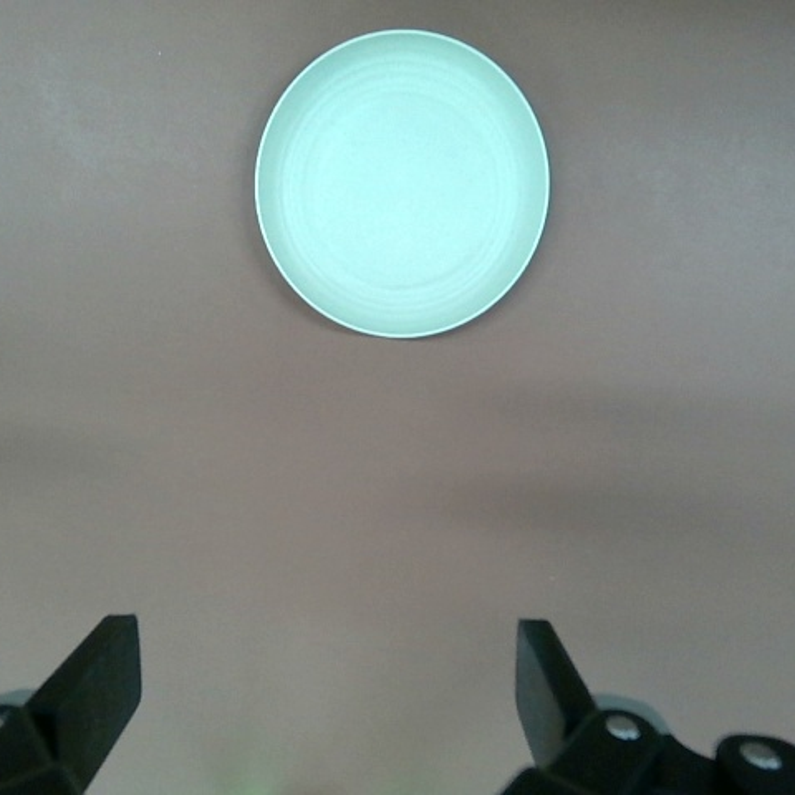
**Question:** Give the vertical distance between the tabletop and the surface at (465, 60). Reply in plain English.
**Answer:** It's 22 mm up.

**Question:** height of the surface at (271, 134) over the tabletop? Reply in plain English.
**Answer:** It's 21 mm up.

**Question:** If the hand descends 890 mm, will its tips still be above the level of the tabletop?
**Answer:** no

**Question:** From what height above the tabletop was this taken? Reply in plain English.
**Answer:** It's 537 mm up.

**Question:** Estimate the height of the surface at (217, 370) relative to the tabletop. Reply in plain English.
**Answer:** Its height is 0 mm.

